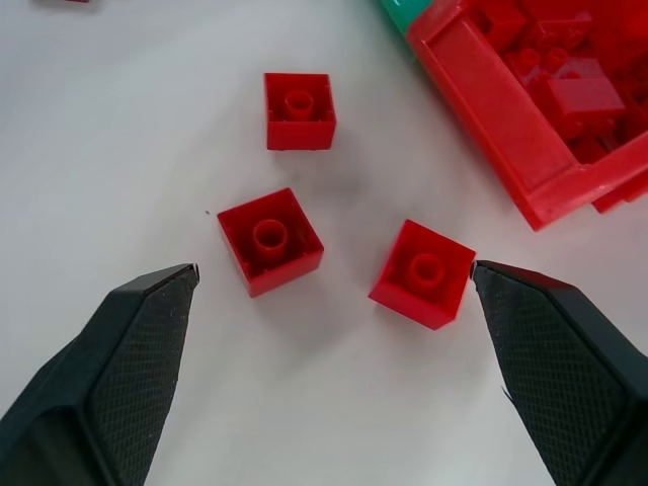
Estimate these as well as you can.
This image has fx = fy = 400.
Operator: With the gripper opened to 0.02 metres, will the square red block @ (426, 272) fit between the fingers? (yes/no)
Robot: no
